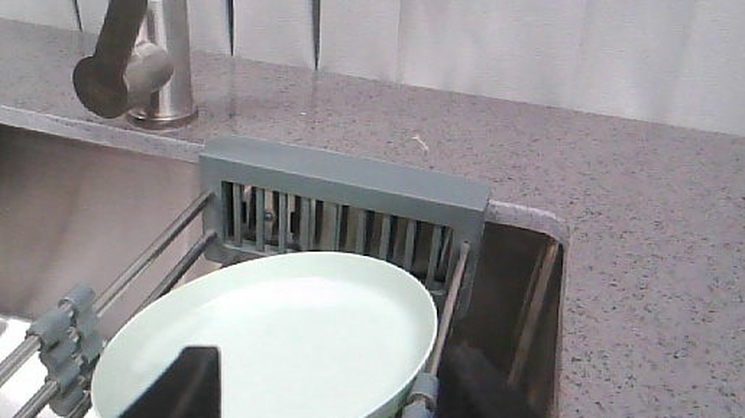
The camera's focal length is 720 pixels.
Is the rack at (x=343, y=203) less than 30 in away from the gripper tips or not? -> Yes.
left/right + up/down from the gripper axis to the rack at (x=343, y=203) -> 0.5 in to the right, 3.5 in down.
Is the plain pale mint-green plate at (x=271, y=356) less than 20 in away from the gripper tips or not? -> Yes.
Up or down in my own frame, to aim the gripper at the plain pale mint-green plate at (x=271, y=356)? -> Down.
